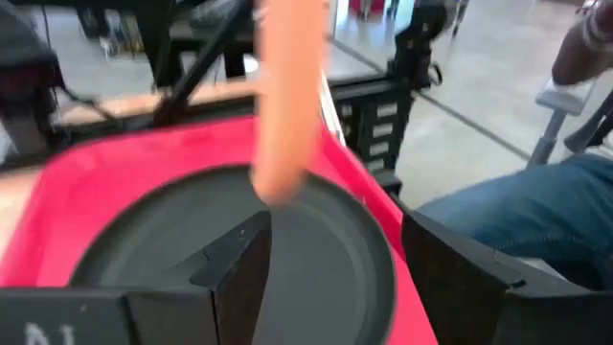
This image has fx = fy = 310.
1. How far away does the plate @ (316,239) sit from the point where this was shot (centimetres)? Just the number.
29
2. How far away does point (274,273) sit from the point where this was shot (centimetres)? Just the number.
27
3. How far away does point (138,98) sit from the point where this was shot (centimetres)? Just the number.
54
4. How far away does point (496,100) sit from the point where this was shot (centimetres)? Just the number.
216
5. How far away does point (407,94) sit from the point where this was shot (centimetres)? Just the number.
59
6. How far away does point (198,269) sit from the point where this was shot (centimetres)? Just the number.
7
